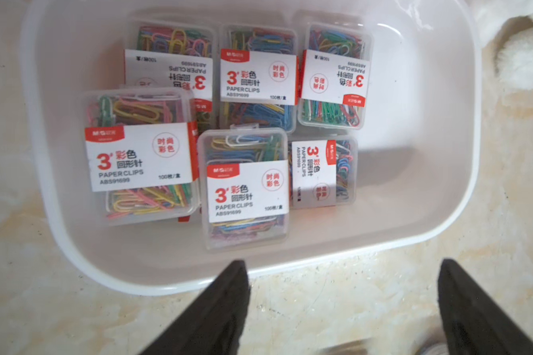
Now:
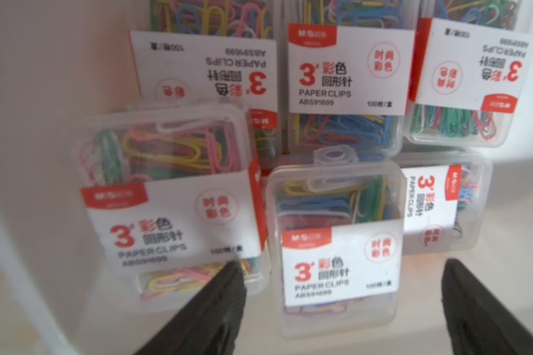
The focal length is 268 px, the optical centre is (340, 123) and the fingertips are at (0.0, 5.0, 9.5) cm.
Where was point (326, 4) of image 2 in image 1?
[246, 41]
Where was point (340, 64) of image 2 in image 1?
[252, 72]
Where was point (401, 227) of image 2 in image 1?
[287, 167]
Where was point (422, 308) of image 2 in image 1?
[309, 234]
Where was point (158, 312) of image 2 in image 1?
[119, 225]
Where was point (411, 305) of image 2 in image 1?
[302, 233]
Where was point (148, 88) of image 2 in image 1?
[131, 82]
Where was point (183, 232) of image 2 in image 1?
[142, 161]
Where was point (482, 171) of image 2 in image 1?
[352, 147]
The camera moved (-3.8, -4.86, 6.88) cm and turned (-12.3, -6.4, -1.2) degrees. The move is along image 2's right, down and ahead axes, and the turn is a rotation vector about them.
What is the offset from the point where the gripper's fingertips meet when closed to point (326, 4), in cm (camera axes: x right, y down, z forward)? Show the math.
In image 1: (246, 41)
Lens distortion: small
Without the rotation = (246, 41) rotated by (12.3, 6.4, 1.2) degrees = (274, -25)
Shift in x = 274 - 326 = -52 px
Pixels from centre = 274 - 340 = -66 px
Depth = (focal length * move right - pixels from centre * move ahead) / shift = (268 * (-3.8) - (-66) * 6.88) / (-52) = (-1018.4 - (-454.08)) / (-52) = -564.32 / (-52) = 10.9 cm
Right of the camera ~ -0.6 cm
Down from the camera ~ -4.5 cm
From the fingertips = (right, down, depth) - fingertips = (-0.6, -4.5, 10.9) - (0.0, 5.0, 9.5) = (-0.6, -9.5, 1.4) cm
If I closed now, would that point be between the fingertips? no
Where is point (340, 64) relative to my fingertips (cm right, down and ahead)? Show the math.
In image 1: (252, 72)
Lens distortion: small
Without the rotation = (252, 72) rotated by (12.3, 6.4, 1.2) degrees = (281, 10)
Shift in x = 281 - 340 = -59 px
Pixels from centre = 281 - 340 = -59 px
Depth = (focal length * move right - pixels from centre * move ahead) / shift = (268 * (-3.8) - (-59) * 6.88) / (-59) = (-1018.4 - (-405.92)) / (-59) = -612.48 / (-59) = 10.4 cm
Right of the camera ~ 0.0 cm
Down from the camera ~ -2.1 cm
From the fingertips = (right, down, depth) - fingertips = (0.0, -2.1, 10.4) - (0.0, 5.0, 9.5) = (0.0, -7.1, 0.9) cm
If I closed now, would that point be between the fingertips? no
